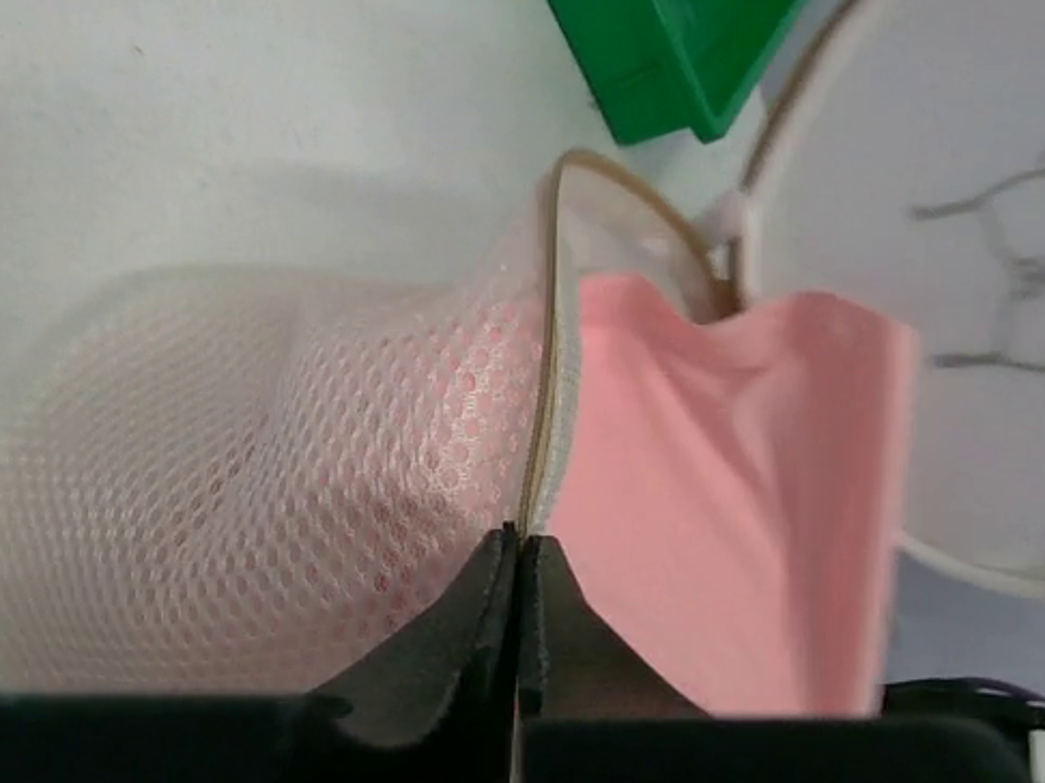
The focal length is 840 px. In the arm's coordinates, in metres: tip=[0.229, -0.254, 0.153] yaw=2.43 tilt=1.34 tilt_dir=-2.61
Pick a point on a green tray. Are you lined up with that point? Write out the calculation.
Green tray: at (686, 67)
Going straight down, the gripper lands at: (122, 596)
Error right in the picture ≈ 0.206 m
Error up in the picture ≈ 0.286 m
Picture right, in the arm's axes = (cos(yaw), sin(yaw)) = (cos(2.43), sin(2.43)) = (-0.757, 0.653)
Picture up, in the arm's axes = (-sin(yaw), cos(yaw)) = (-0.653, -0.757)
Move = error right × picture right + error up × picture up = 0.206 × (-0.757, 0.653) + 0.286 × (-0.653, -0.757) = (-0.343, -0.082) m
New position = tip + move = (0.229, -0.254) + (-0.343, -0.082) = (-0.114, -0.336) m
Distance to move = √((-0.343)² + (-0.082)²) = 0.353 m
Lined up (within 0.02 m)? 0.353 ≥ 0.02, so no
